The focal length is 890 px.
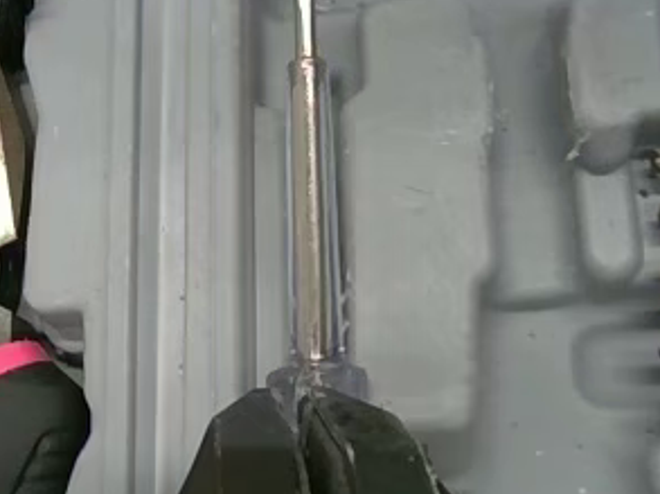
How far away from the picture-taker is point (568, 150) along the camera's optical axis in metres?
0.128

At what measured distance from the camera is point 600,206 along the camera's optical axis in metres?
0.125

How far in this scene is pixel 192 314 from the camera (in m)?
0.117

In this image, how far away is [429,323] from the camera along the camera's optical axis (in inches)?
4.65

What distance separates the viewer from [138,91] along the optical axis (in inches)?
5.15

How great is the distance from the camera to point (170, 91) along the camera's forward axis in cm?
12.8

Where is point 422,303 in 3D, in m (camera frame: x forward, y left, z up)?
(0.119, -0.012, -0.008)

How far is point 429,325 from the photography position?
11.8 centimetres

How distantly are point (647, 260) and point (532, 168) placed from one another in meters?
0.019

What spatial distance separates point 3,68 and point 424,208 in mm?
72

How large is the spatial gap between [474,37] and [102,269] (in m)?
0.062

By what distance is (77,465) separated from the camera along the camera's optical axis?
4.56 inches

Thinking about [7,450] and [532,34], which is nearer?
[7,450]

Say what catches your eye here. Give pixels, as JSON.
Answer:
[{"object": "slim clear-handled screwdriver", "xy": [316, 168]}]

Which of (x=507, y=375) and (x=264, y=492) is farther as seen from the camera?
(x=507, y=375)

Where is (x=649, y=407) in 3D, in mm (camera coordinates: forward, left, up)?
(119, -41, -21)

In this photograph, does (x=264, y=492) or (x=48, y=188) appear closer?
(x=264, y=492)

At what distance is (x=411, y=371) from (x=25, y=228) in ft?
0.202
